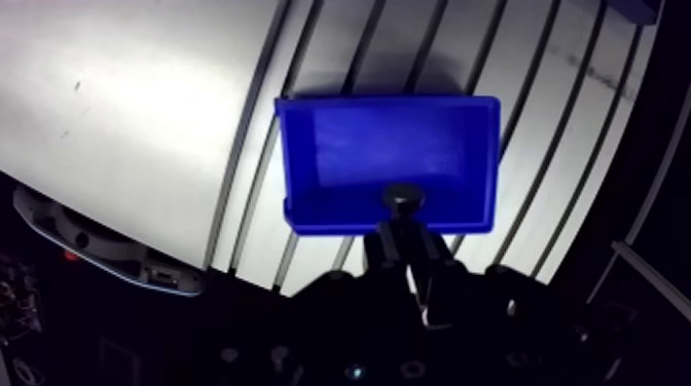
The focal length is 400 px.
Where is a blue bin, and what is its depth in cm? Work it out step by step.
Pixel: (365, 144)
Opposite edges: (285, 166), (497, 163)
Size in the image = sqrt((497 - 285)^2 + (166 - 163)^2) = 212 px
True size: about 16.9 cm
Depth = focal length * true size / size in the image = 400 * 16.9 / 212 = 31.9 cm
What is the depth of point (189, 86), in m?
0.331
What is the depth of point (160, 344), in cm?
170.7
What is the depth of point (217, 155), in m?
0.349
